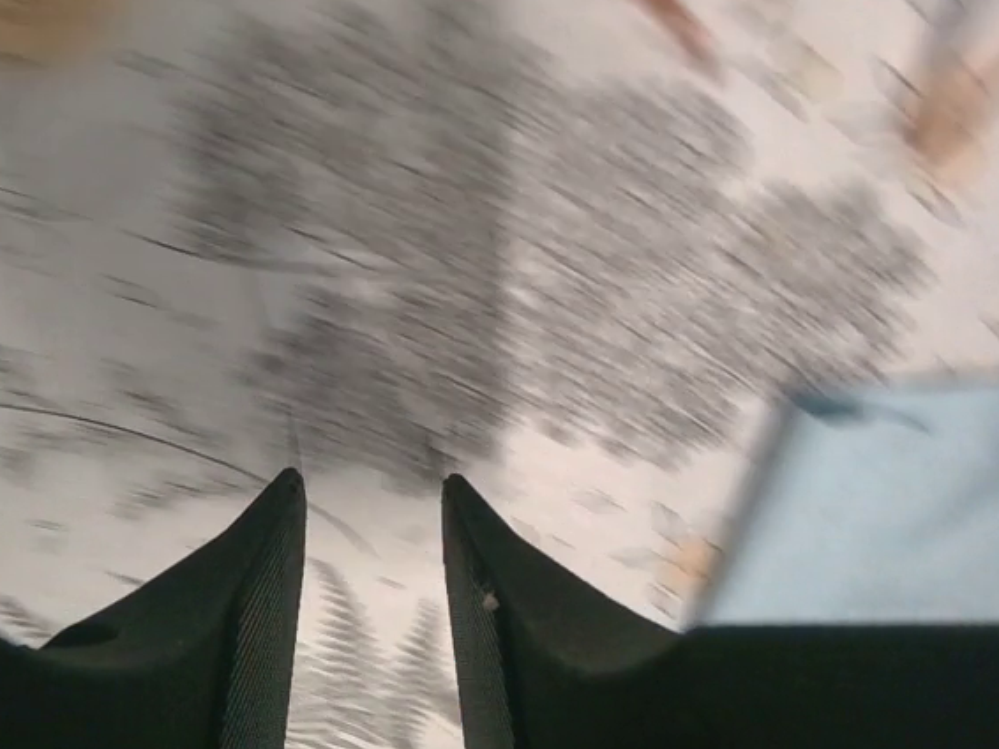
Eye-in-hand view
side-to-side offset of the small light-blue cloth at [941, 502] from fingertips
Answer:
For the small light-blue cloth: 0.120 m to the right.
